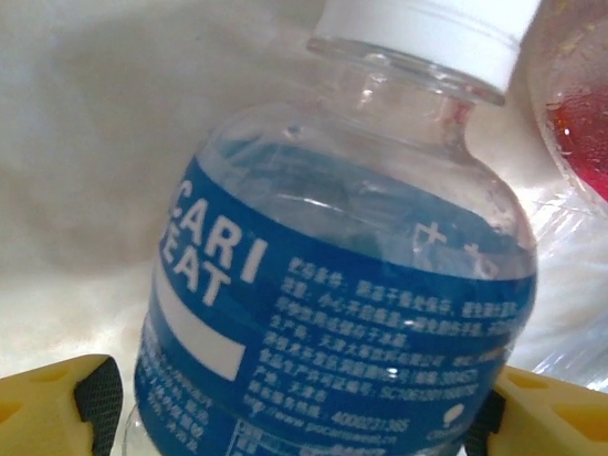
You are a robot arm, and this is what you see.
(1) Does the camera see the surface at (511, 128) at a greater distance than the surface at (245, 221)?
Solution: Yes.
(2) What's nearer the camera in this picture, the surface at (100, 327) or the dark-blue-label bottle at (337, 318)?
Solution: Closer: the dark-blue-label bottle at (337, 318)
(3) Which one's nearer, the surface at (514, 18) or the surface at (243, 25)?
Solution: the surface at (514, 18)
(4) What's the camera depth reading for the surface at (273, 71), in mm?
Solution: Approximately 99 millimeters.
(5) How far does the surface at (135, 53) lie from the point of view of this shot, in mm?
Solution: The camera is 96 millimeters from the surface at (135, 53).
